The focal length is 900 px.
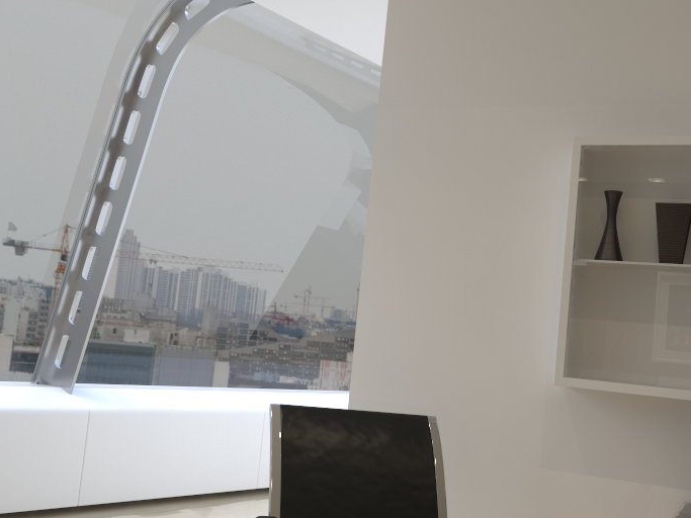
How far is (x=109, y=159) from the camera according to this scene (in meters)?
5.63

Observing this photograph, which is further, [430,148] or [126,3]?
[126,3]

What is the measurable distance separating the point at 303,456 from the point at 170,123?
134 inches

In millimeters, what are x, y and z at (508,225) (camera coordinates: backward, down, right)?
(-3566, -135, 650)

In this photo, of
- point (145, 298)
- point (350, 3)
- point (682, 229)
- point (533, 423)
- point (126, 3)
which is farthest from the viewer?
point (145, 298)

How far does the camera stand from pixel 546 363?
11.3 feet

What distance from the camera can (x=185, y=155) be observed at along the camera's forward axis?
608cm

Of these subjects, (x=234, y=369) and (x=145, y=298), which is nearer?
(x=145, y=298)

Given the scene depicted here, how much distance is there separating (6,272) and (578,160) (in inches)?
141

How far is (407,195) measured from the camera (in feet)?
12.4

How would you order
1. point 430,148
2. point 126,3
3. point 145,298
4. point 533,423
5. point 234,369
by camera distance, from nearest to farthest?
point 533,423
point 430,148
point 126,3
point 145,298
point 234,369

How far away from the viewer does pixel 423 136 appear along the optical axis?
3.77m

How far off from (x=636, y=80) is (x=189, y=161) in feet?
11.4

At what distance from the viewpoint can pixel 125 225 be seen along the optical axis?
19.4 ft

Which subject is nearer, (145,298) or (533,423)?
(533,423)

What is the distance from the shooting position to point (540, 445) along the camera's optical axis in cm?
340

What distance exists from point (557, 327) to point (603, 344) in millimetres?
271

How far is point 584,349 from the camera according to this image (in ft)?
10.5

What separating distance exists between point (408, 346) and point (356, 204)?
3.94 meters

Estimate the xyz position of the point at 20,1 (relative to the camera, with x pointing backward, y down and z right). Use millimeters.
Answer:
(-4913, -1401, -1767)

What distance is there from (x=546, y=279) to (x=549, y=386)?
1.35ft

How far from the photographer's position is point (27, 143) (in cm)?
523

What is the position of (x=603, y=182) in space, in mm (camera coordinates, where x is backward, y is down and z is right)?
(-3257, -279, 941)
